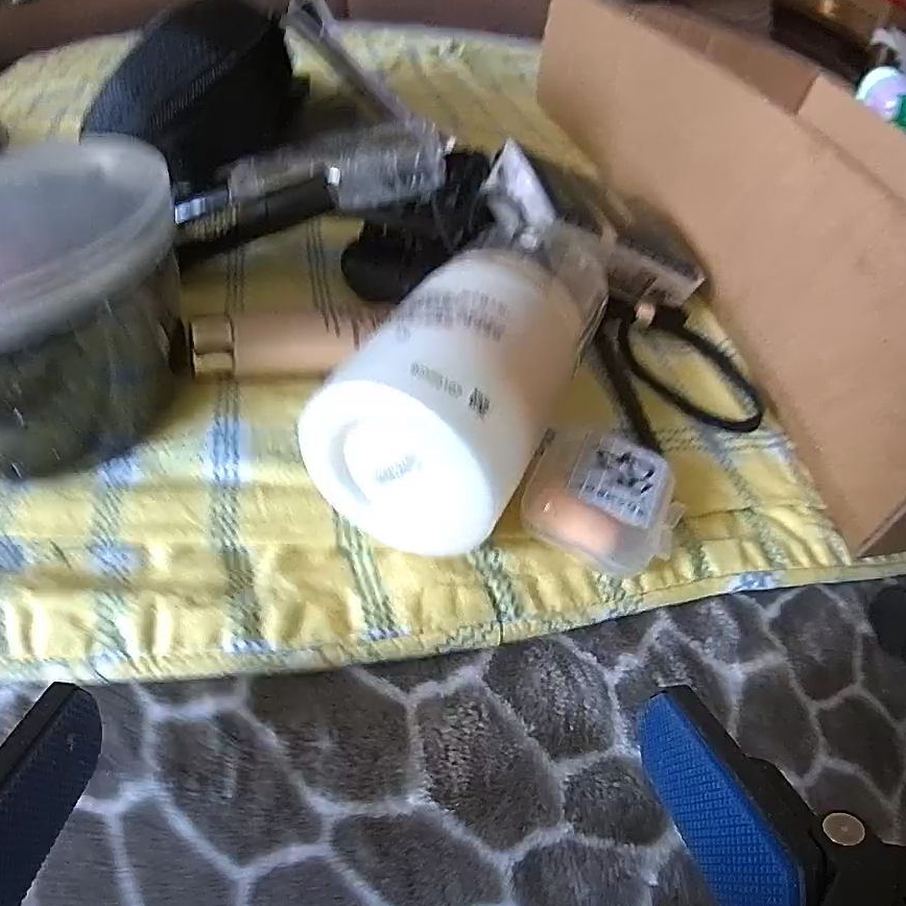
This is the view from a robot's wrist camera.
Prompt: 10 centimetres: is the white bottle at <416, 440> wider than that?
Response: No.

Prompt: Would you say the dark pouch at <208, 87> or the white bottle at <416, 440> is farther from the camera?
Response: The dark pouch.

